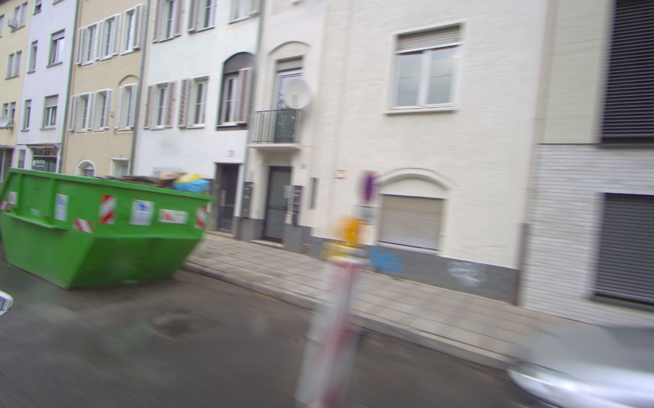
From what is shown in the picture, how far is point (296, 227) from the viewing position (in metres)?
9.02

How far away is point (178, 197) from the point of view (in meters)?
5.12

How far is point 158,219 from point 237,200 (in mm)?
5377

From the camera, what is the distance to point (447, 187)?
23.3ft

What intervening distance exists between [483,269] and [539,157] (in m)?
2.19

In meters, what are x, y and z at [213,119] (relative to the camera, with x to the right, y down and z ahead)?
(-3.79, -2.97, 11.03)

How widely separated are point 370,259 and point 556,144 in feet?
13.7

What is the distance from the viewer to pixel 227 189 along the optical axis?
434 inches

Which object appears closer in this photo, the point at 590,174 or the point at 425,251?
the point at 590,174

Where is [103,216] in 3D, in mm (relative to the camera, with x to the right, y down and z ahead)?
(-2801, 35, 4190)

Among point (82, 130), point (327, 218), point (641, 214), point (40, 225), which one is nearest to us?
point (40, 225)

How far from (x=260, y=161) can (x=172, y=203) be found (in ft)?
16.7

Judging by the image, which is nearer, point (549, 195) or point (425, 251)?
point (549, 195)

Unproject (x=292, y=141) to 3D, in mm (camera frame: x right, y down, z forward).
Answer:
(-944, -1809, 8856)

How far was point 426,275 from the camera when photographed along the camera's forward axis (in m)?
7.06

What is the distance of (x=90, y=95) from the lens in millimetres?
15635

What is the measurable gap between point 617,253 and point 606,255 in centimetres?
15

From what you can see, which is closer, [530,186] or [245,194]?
[530,186]

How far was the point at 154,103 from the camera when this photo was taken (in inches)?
512

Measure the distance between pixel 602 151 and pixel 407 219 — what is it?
3.58 m

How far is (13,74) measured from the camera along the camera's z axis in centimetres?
2095

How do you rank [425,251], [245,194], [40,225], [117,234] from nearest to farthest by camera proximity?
1. [117,234]
2. [40,225]
3. [425,251]
4. [245,194]

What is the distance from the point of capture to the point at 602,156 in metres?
5.48
